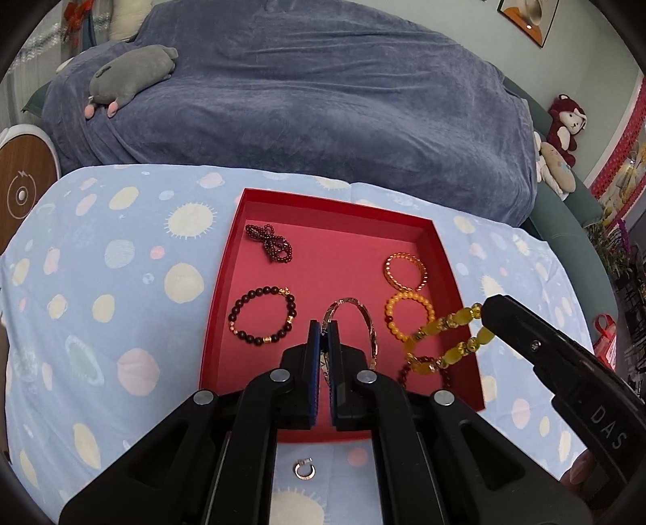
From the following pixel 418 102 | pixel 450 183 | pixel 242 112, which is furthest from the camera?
pixel 418 102

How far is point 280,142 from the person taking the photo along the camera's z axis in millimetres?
683

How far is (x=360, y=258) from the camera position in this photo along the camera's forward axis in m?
0.300

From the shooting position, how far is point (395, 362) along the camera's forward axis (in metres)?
0.230

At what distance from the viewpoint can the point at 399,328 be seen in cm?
25.4

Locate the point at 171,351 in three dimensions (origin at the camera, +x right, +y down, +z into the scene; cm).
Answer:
(-13.9, 8.2, 18.7)

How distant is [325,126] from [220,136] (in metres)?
0.325

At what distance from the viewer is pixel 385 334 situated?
248 millimetres

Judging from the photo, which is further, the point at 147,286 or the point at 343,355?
the point at 147,286

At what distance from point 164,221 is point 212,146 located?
0.516m

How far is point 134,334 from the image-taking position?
0.600ft

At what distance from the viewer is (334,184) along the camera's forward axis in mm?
383

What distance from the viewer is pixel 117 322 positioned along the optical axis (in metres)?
0.182

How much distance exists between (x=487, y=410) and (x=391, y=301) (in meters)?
0.188

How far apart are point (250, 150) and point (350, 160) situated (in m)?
0.315

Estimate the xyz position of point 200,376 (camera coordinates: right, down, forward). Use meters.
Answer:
(-0.084, 0.078, 0.143)

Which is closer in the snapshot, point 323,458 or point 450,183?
point 323,458

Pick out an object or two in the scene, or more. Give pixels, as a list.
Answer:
- orange bead bracelet (410, 313)
- thin patterned metal bangle (365, 329)
- shallow red cardboard tray (226, 283)
- spotted blue cloth (101, 283)
- dark bead bracelet (263, 315)
- small silver ring (304, 469)
